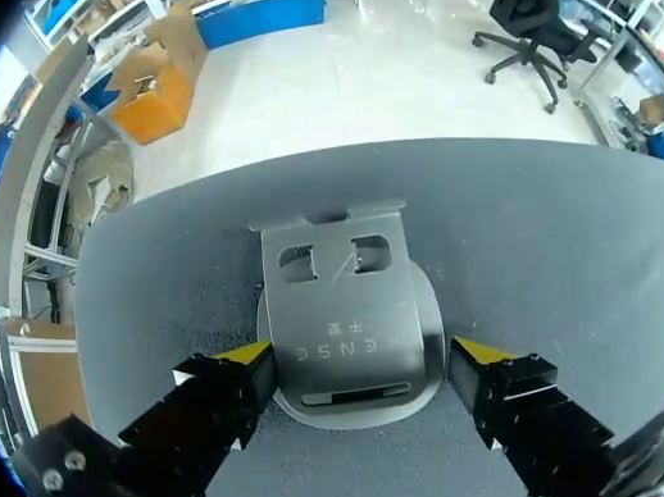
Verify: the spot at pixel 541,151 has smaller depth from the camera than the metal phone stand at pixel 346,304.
No

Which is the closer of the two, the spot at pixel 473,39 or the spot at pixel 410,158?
spot at pixel 410,158

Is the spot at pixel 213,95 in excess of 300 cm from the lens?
No

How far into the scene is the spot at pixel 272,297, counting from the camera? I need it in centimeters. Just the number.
11

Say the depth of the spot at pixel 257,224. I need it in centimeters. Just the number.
14

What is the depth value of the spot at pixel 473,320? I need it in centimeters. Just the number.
11

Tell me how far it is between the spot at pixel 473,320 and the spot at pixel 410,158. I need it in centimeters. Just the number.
9

